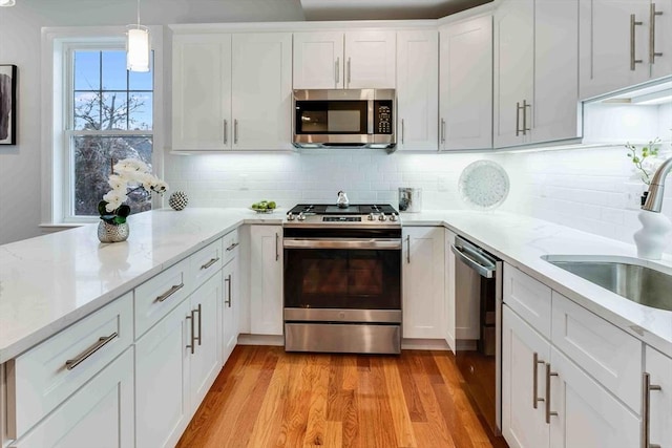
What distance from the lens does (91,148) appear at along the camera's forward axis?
3758 mm

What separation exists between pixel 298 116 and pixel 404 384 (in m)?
1.96

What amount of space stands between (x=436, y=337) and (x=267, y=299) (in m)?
1.21

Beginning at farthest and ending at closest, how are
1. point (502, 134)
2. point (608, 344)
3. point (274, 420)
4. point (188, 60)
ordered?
point (188, 60) → point (502, 134) → point (274, 420) → point (608, 344)

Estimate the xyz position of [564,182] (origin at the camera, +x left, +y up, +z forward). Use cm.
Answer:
(-134, 25, 254)

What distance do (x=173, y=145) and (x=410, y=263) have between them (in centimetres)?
201

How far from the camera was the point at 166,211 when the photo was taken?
137 inches

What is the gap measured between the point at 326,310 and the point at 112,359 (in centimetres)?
181

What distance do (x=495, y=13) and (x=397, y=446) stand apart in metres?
2.68

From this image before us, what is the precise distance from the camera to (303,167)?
3.61 m

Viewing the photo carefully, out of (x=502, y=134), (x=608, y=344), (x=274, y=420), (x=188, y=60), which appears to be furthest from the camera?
(x=188, y=60)

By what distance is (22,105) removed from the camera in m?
3.64

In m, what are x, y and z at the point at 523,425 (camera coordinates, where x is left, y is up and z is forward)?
(-0.72, -0.78, 1.67)

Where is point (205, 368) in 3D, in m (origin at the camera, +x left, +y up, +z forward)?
(0.67, -0.74, 2.22)

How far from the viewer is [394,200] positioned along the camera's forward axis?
3590 mm

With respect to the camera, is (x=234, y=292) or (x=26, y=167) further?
(x=26, y=167)

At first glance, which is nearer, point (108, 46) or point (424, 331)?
point (424, 331)

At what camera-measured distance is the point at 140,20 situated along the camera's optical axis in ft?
11.9

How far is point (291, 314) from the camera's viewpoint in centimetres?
299

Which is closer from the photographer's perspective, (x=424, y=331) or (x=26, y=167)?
(x=424, y=331)

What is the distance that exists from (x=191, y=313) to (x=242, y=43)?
2174 millimetres

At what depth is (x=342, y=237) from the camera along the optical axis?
2926 millimetres

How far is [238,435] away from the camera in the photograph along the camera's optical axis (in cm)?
206
